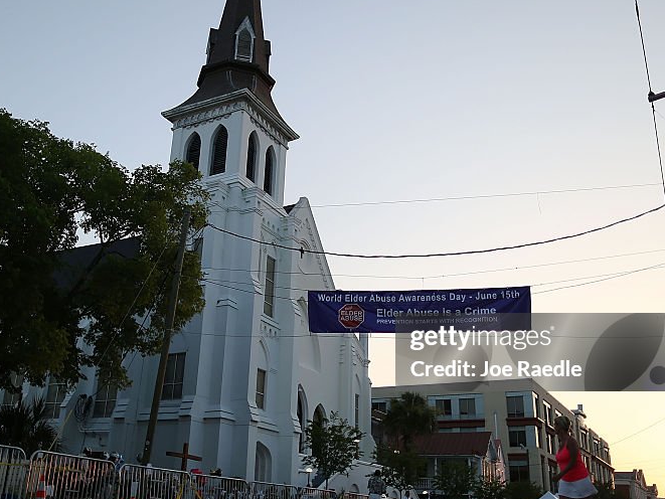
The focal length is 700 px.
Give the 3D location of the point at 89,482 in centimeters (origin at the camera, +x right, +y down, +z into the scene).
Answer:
(-506, 484, 1447)

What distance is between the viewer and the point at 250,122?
37489 mm

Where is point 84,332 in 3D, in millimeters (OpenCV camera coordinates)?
(-7729, 2581, 21565)

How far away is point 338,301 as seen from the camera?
2154 cm

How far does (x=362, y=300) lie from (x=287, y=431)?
44.5 ft

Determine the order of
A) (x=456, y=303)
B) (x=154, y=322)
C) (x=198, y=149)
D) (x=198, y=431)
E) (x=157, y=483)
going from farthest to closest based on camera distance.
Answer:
(x=198, y=149), (x=198, y=431), (x=154, y=322), (x=456, y=303), (x=157, y=483)

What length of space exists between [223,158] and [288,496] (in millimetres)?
21316

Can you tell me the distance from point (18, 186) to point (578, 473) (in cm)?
1537

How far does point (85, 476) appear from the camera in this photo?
47.2 ft

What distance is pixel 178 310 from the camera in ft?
73.5

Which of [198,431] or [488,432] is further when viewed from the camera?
[488,432]

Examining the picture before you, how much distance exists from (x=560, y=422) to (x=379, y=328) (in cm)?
1166

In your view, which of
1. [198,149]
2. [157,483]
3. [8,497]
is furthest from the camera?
[198,149]

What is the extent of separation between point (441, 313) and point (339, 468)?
50.9 feet

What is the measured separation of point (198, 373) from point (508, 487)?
36071 millimetres

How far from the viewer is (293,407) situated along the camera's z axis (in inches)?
1291

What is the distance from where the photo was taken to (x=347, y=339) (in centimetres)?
4019

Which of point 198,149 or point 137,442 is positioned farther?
point 198,149

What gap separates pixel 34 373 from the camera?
734 inches

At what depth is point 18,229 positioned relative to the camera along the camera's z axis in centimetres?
1797

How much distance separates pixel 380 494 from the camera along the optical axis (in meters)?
24.9

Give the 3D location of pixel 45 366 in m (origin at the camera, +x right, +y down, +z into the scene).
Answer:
(-7.43, 3.04, 17.94)

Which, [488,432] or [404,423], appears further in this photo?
[488,432]
